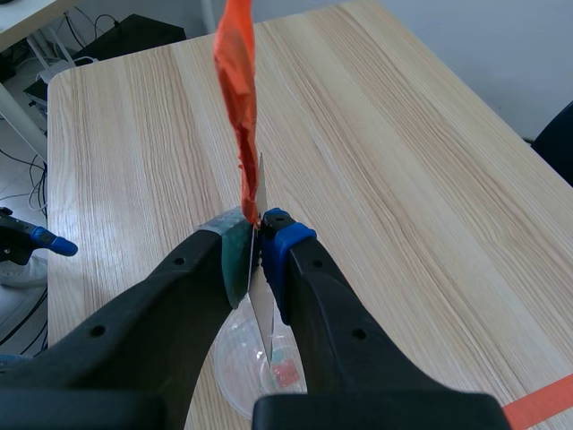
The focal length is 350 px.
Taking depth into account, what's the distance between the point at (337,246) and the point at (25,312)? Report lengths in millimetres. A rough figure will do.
1108 millimetres
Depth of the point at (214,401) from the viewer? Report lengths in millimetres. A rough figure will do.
314 millimetres
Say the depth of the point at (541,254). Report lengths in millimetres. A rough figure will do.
376 millimetres
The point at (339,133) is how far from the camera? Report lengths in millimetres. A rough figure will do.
485 millimetres
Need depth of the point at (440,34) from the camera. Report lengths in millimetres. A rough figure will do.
797 millimetres
